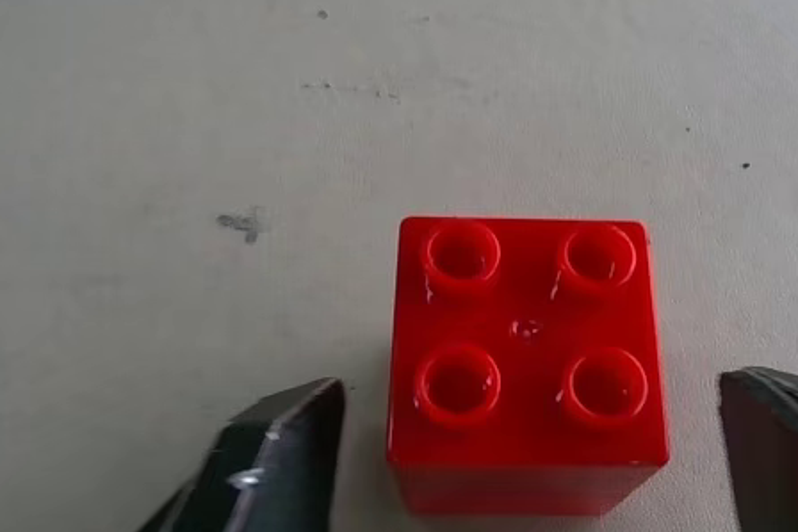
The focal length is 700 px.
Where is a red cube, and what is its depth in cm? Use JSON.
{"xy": [528, 397], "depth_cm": 7.8}
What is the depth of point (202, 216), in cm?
11.8
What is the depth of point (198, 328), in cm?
10.9
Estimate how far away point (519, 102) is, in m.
0.129
